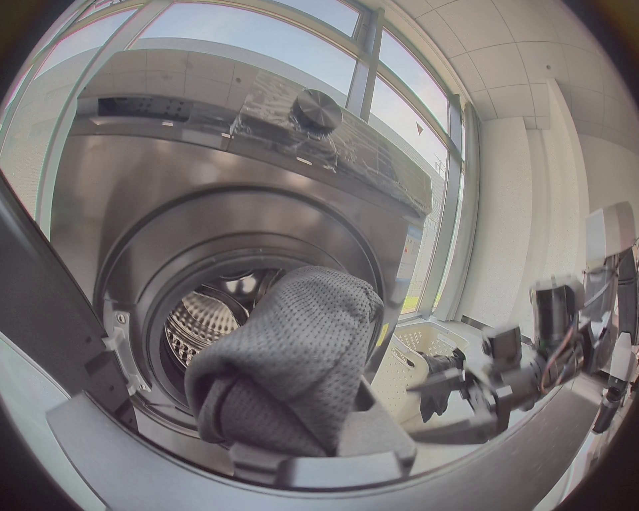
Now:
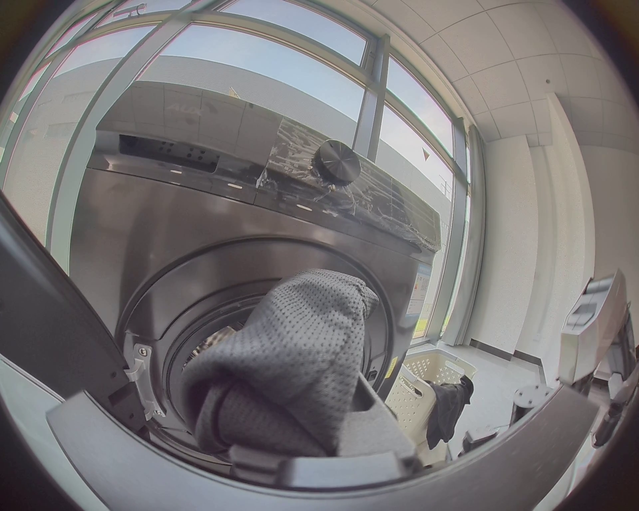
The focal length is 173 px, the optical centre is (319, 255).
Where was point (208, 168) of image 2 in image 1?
[184, 119]
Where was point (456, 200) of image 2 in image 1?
[449, 177]
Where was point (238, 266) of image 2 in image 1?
[212, 217]
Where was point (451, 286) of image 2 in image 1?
[443, 263]
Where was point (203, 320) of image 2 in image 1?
[178, 277]
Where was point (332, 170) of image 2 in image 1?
[311, 117]
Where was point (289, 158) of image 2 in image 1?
[264, 105]
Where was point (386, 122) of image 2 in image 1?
[380, 97]
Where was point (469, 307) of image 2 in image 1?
[461, 283]
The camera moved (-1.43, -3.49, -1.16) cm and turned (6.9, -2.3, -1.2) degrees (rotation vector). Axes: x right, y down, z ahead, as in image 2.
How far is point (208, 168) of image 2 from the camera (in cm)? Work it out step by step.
Match in image 1: (184, 119)
Lens distortion: too large to triangulate
Estimated depth ≈ 14.5 cm
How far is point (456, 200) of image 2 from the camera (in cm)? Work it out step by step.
Match in image 1: (449, 177)
Lens distortion: too large to triangulate
Estimated depth ≈ 165.4 cm
